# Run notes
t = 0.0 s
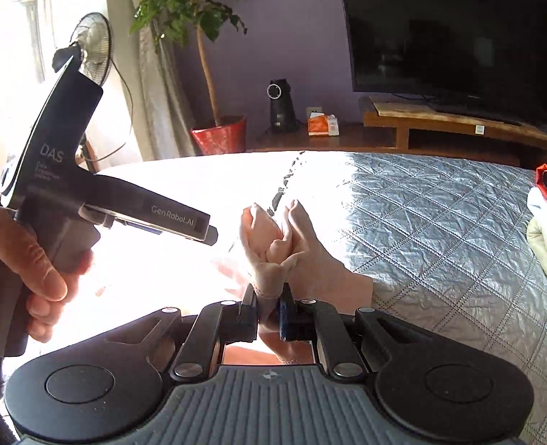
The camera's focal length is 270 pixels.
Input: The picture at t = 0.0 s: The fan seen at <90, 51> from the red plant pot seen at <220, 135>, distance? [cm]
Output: 74.6
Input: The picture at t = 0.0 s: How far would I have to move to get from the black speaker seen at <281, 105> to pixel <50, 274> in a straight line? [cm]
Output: 114.0
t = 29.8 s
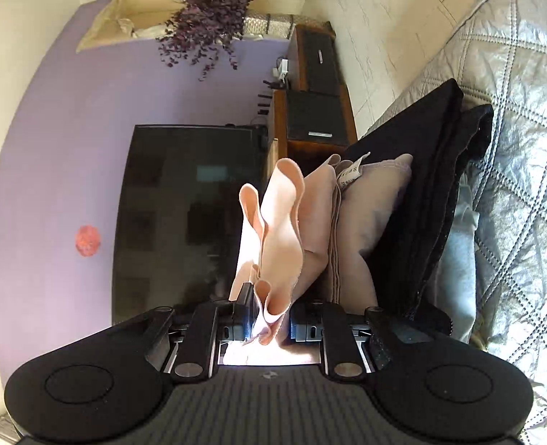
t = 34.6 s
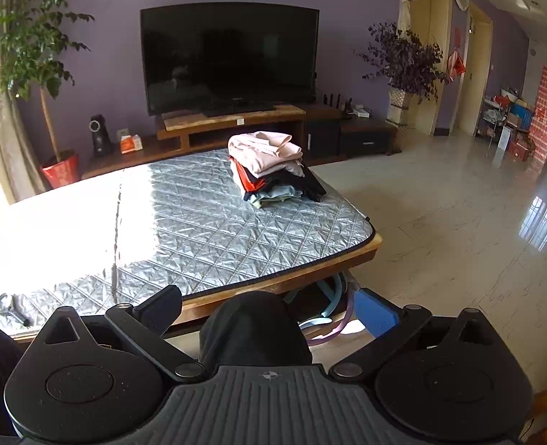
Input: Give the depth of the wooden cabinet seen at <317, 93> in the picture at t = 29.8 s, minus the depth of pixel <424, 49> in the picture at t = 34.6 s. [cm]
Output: -37.1
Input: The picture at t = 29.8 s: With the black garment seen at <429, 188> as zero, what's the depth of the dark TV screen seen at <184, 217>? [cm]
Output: 100.2
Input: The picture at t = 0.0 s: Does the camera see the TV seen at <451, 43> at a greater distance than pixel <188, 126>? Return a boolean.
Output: False
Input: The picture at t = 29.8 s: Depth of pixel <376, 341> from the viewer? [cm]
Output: 7.0
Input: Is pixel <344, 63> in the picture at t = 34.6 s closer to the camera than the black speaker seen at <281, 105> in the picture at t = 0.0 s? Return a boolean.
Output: False
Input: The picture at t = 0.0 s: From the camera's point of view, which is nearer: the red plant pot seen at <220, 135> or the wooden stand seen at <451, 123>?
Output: wooden stand
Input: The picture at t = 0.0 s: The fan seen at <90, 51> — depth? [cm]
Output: 79.3
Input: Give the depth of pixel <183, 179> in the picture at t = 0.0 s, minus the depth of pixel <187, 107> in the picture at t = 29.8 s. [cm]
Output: -93.5
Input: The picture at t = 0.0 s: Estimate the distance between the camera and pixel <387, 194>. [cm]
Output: 38.1
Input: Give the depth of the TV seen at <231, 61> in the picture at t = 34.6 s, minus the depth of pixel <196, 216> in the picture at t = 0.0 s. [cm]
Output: 117.3
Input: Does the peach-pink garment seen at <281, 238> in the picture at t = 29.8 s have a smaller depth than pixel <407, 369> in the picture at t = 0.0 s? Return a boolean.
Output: False
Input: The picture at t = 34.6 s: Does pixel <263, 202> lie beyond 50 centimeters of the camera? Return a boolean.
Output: True
